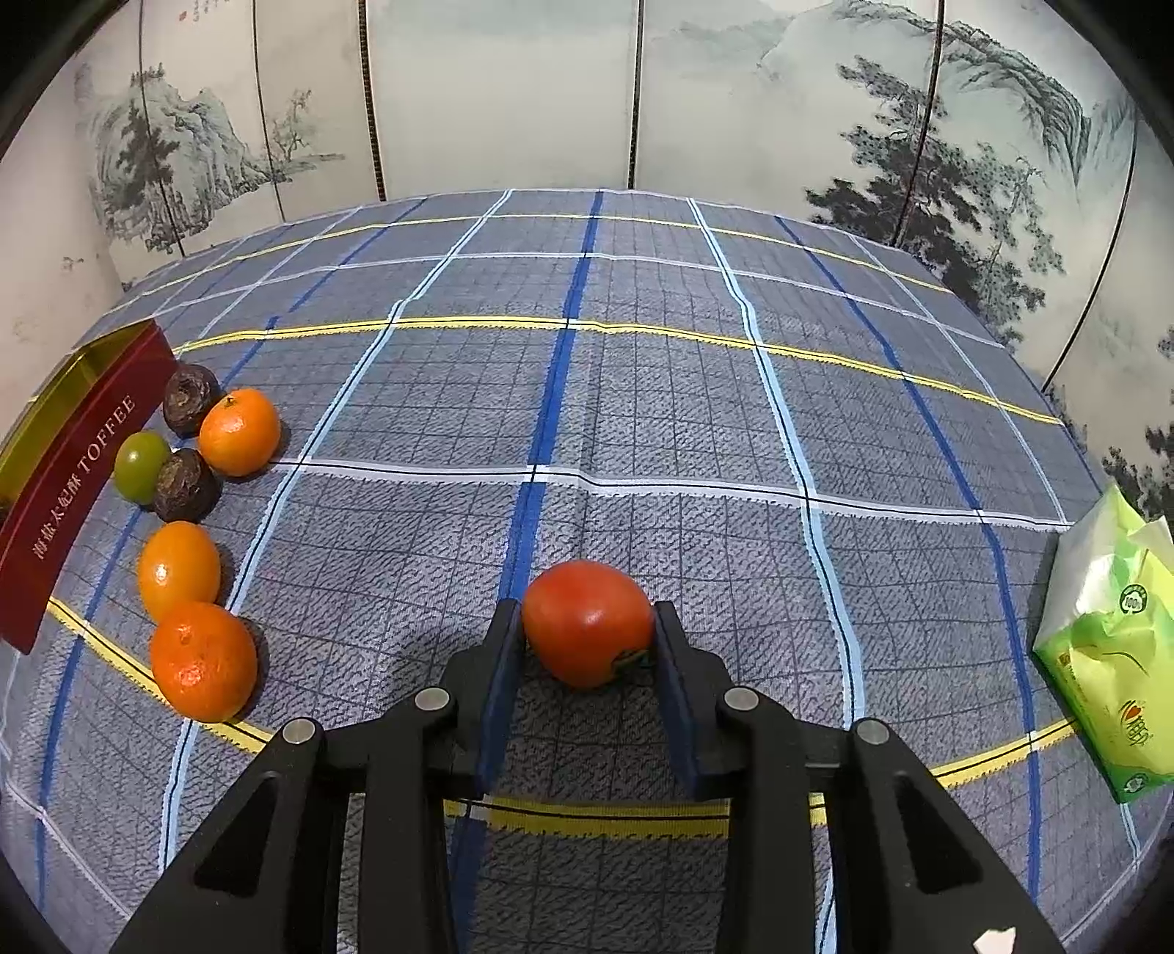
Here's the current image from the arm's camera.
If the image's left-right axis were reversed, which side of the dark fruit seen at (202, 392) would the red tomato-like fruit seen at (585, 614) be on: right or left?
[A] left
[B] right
[A]
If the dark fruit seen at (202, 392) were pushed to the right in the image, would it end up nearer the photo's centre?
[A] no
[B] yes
[B]
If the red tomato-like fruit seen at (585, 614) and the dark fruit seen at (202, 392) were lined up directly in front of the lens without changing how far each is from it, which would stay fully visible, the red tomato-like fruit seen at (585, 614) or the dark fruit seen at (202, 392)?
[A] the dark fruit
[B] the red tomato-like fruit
[B]
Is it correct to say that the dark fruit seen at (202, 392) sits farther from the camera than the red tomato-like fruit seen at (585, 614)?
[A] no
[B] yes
[B]
